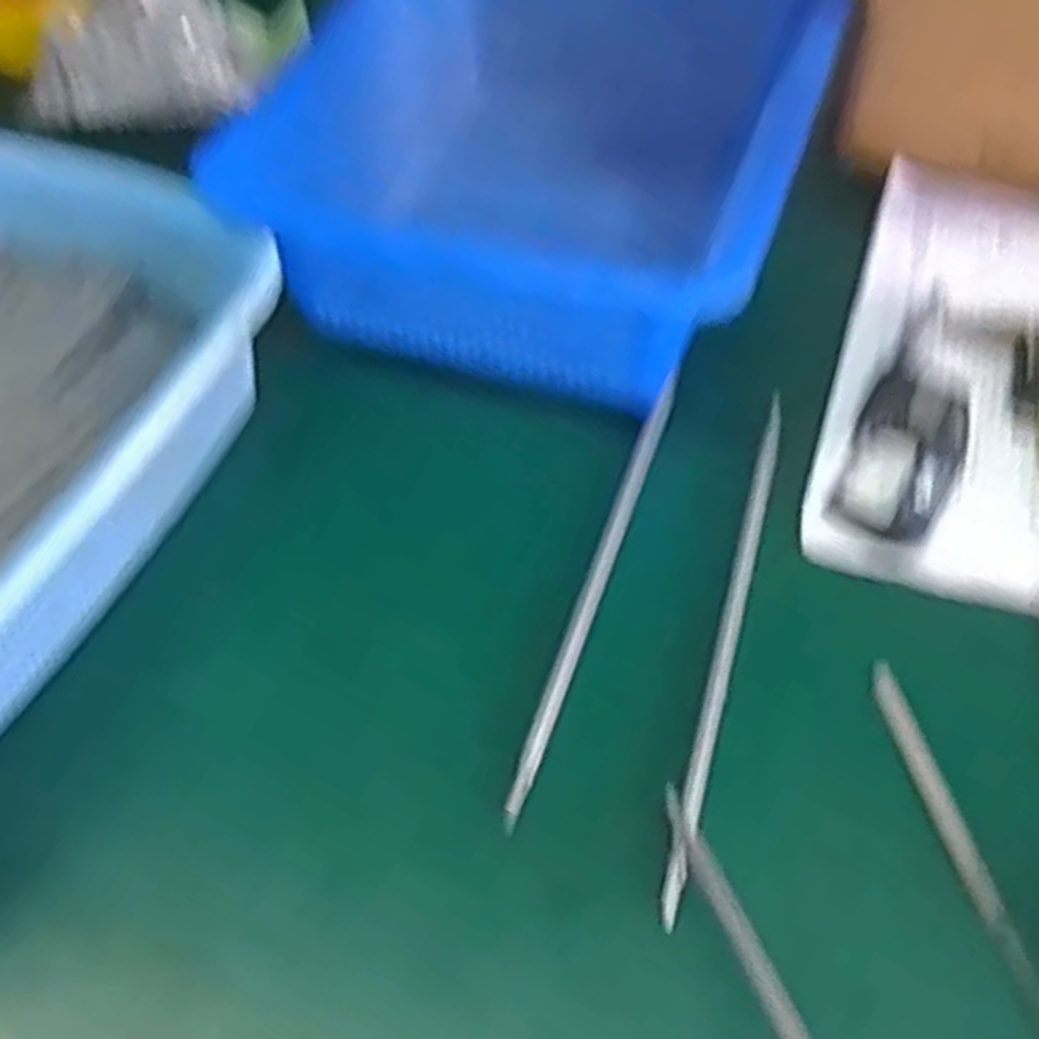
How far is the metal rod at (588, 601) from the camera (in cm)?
54.2
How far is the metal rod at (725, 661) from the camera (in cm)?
52.5
